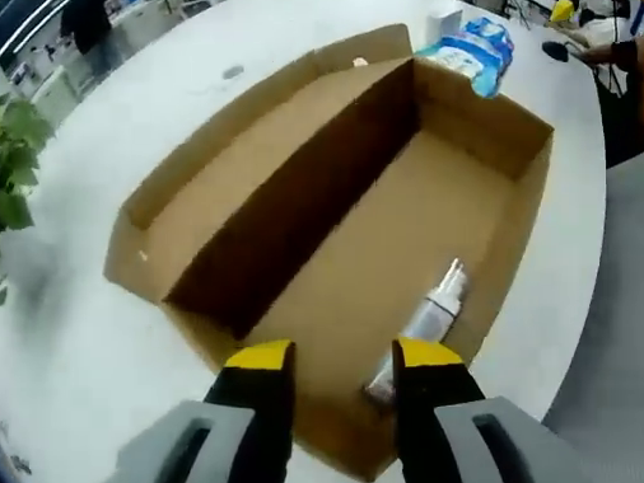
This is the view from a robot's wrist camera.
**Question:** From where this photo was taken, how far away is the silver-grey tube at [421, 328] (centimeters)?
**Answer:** 17.1 cm

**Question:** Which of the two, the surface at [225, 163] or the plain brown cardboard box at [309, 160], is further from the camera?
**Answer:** the surface at [225, 163]

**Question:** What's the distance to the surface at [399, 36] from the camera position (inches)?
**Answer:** 7.9 in

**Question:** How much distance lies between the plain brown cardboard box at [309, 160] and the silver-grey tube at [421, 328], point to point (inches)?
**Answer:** 5.6 in

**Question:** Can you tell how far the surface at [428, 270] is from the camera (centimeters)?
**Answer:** 21.2 cm

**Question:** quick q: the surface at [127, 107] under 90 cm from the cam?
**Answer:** yep

